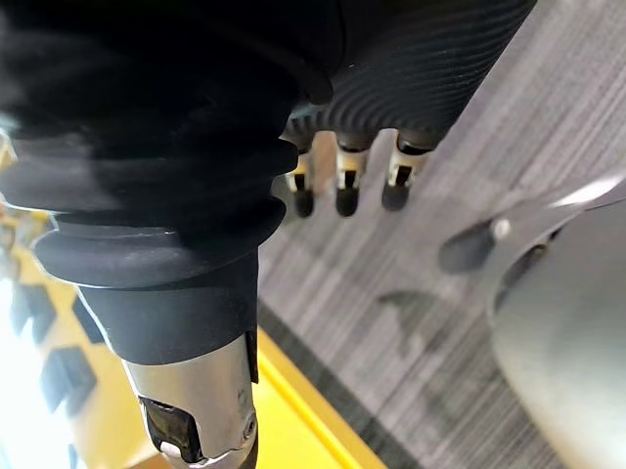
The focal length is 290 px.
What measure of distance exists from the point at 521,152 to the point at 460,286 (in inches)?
10.04

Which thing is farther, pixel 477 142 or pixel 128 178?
pixel 477 142

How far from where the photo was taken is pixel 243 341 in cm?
8.2

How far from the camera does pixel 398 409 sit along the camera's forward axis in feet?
1.858

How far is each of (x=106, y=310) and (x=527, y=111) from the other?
667mm

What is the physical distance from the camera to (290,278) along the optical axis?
683 mm

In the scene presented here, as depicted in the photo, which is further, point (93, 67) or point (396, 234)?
point (396, 234)

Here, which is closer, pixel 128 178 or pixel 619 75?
pixel 128 178

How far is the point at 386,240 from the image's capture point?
0.595 meters

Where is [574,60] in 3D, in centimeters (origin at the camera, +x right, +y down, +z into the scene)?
(44.3, -31.1, 47.7)

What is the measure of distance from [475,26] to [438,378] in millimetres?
592

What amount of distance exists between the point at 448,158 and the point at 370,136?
19.80 inches

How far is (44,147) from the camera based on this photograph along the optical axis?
0.147 ft

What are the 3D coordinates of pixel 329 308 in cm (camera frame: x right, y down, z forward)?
(5.1, 13.1, 63.8)

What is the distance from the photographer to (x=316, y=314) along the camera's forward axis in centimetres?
65.0

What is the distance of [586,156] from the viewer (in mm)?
474

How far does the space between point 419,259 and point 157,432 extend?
0.553 metres

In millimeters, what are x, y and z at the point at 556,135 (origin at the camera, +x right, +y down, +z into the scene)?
(420, -189, 493)

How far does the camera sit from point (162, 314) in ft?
0.212

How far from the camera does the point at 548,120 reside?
498 mm
